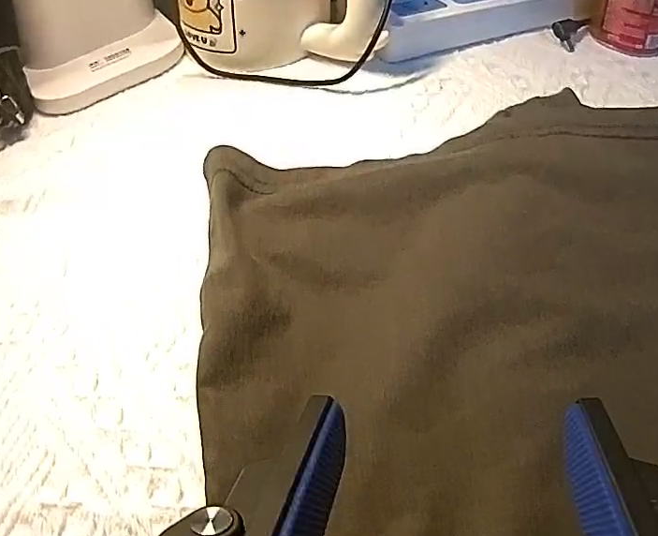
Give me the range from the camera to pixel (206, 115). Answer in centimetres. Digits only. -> 29.4
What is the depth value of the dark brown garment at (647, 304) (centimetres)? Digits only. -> 18.3
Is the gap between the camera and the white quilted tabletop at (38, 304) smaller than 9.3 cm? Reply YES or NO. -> NO
